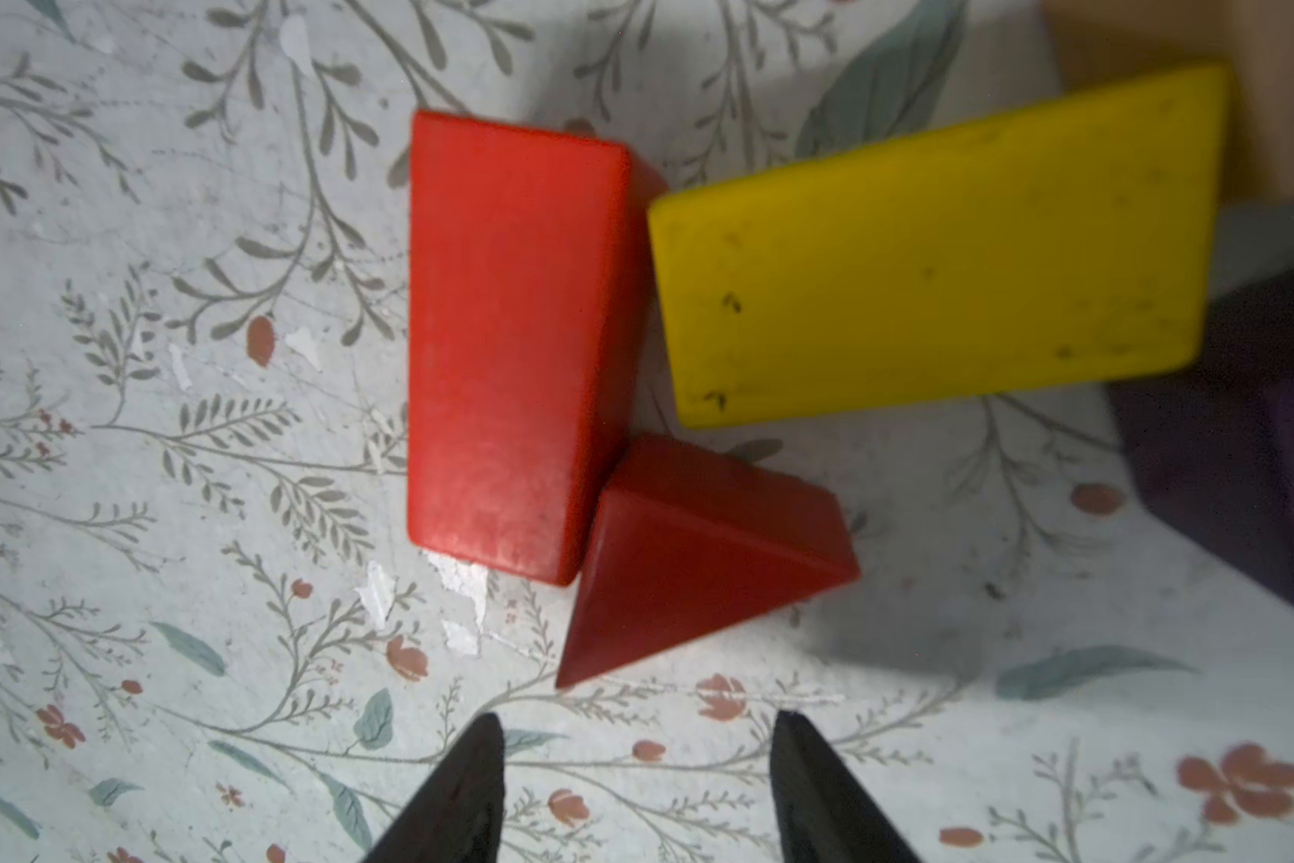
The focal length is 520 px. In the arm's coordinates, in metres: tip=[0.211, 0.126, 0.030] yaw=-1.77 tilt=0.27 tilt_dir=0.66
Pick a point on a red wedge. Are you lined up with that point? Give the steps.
Red wedge: pixel (696, 559)
Going straight down, the gripper lands at: (670, 658)
Error right in the picture: about 0.008 m
Error up in the picture: about 0.039 m
Picture right, in the arm's axes = (cos(yaw), sin(yaw)) = (cos(-1.77), sin(-1.77)) = (-0.198, -0.980)
Picture up, in the arm's axes = (-sin(yaw), cos(yaw)) = (0.980, -0.198)
Move = error right * picture right + error up * picture up = 0.008 * (-0.198, -0.980) + 0.039 * (0.980, -0.198) = (0.037, -0.016) m
Target = tip + move = (0.211, 0.126) + (0.037, -0.016) = (0.248, 0.110) m
Distance to move = sqrt(0.037^2 + (-0.016)^2) = 0.040 m
Lined up (within 0.02 m)? 0.040 >= 0.02, so no
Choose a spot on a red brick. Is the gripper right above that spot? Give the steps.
Red brick: pixel (515, 341)
Going straight down, the gripper lands at: (670, 658)
Error right in the picture: about -0.018 m
Error up in the picture: about 0.069 m
Picture right, in the arm's axes = (cos(yaw), sin(yaw)) = (cos(-1.77), sin(-1.77)) = (-0.198, -0.980)
Picture up, in the arm's axes = (-sin(yaw), cos(yaw)) = (0.980, -0.198)
Move = error right * picture right + error up * picture up = -0.018 * (-0.198, -0.980) + 0.069 * (0.980, -0.198) = (0.071, 0.004) m
Target = tip + move = (0.211, 0.126) + (0.071, 0.004) = (0.282, 0.130) m
Distance to move = sqrt(0.071^2 + 0.004^2) = 0.071 m
Lined up (within 0.02 m)? 0.071 >= 0.02, so no
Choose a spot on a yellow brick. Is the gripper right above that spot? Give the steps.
Yellow brick: pixel (936, 248)
Going straight down, the gripper lands at: (670, 658)
Error right in the picture: about 0.036 m
Error up in the picture: about 0.081 m
Picture right, in the arm's axes = (cos(yaw), sin(yaw)) = (cos(-1.77), sin(-1.77)) = (-0.198, -0.980)
Picture up, in the arm's axes = (-sin(yaw), cos(yaw)) = (0.980, -0.198)
Move = error right * picture right + error up * picture up = 0.036 * (-0.198, -0.980) + 0.081 * (0.980, -0.198) = (0.072, -0.051) m
Target = tip + move = (0.211, 0.126) + (0.072, -0.051) = (0.283, 0.075) m
Distance to move = sqrt(0.072^2 + (-0.051)^2) = 0.088 m
Lined up (within 0.02 m)? 0.088 >= 0.02, so no
